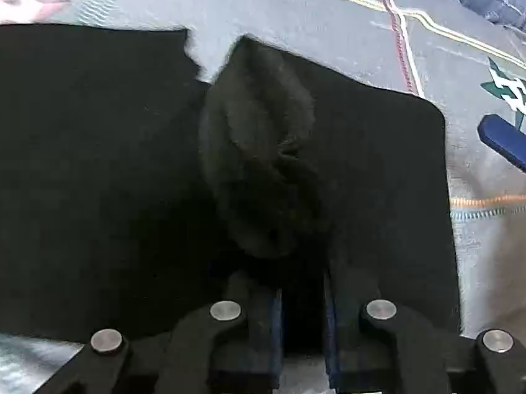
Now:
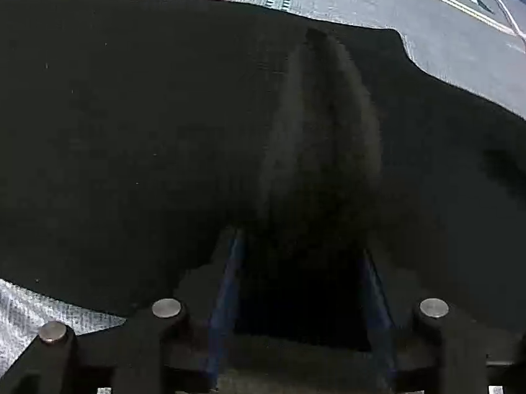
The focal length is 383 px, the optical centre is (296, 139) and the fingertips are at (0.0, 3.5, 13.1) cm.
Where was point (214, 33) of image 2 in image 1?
[12, 56]
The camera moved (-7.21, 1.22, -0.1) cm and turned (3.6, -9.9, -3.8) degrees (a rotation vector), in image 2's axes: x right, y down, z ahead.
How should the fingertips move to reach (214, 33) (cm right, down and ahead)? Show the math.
Same point in image 1: (12, 56)
Lens distortion: too large to triangulate
Depth: about 16.5 cm
Right of the camera: about -3.7 cm
Down from the camera: about -4.8 cm
Offset = (right, down, depth) - fingertips = (-3.7, -4.8, 16.5) - (0.0, 3.5, 13.1) = (-3.7, -8.3, 3.4) cm
Between the fingers? no
